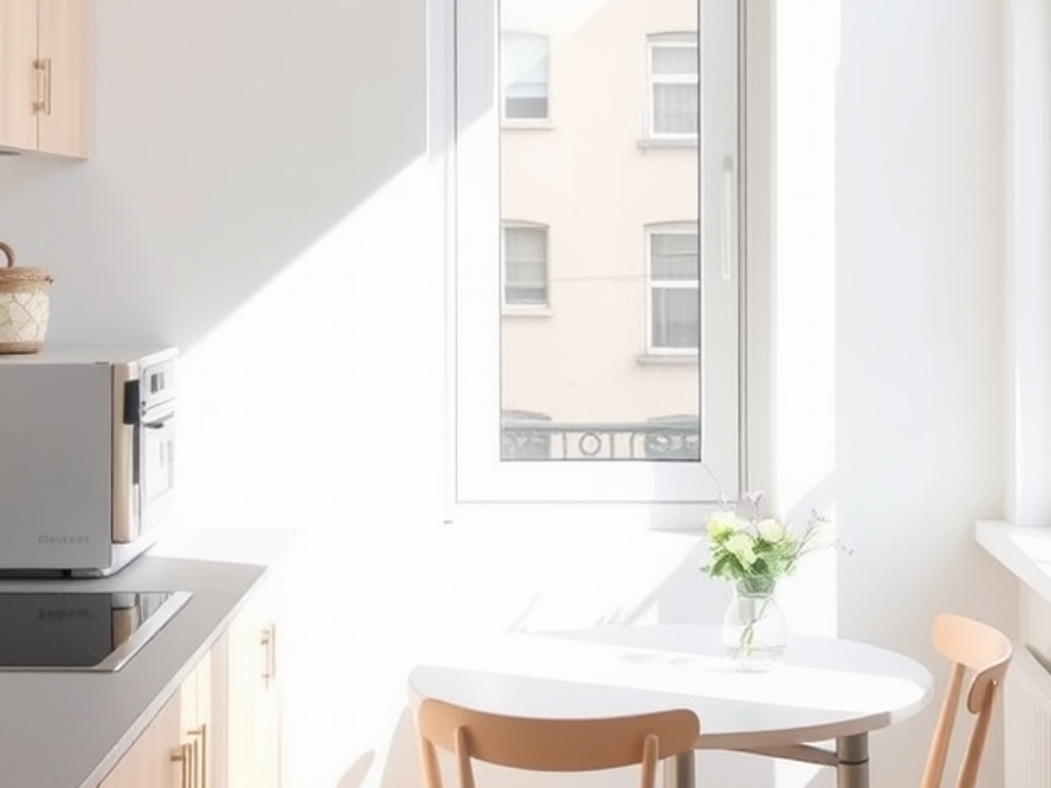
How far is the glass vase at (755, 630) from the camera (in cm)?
321.1
